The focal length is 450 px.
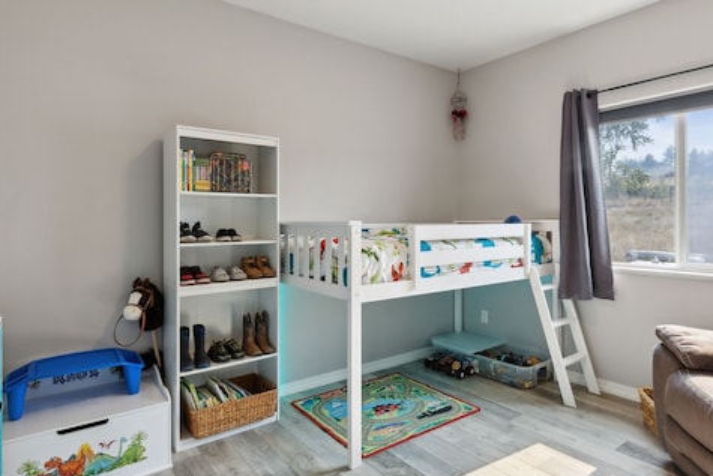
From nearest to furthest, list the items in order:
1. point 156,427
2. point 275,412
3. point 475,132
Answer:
point 156,427, point 275,412, point 475,132

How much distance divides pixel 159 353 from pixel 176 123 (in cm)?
129

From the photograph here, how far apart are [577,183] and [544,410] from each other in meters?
1.44

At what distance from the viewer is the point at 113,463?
2108 millimetres

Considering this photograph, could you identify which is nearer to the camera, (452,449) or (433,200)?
(452,449)

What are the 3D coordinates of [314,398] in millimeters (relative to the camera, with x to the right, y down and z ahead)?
(-268, 1033, 3015)

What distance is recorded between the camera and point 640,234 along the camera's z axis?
2906 mm

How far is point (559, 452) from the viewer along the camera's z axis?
7.60ft

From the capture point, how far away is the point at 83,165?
7.70 ft

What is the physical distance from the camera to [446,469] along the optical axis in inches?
86.5

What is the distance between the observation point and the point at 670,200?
9.06ft

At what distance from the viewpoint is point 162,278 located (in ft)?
8.45

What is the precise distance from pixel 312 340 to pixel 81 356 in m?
1.40

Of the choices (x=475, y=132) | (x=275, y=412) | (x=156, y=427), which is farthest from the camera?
(x=475, y=132)

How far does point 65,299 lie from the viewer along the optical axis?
233 cm

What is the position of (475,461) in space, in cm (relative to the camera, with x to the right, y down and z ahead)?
(58, 108, 225)

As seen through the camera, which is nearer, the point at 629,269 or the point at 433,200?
the point at 629,269

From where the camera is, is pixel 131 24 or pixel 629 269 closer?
pixel 131 24

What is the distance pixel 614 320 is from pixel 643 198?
0.81 meters

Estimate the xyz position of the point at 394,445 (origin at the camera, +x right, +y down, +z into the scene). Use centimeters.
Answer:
(20, 107, 242)

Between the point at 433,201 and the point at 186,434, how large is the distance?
2482 mm

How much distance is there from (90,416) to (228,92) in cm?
187

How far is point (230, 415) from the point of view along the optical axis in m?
2.52
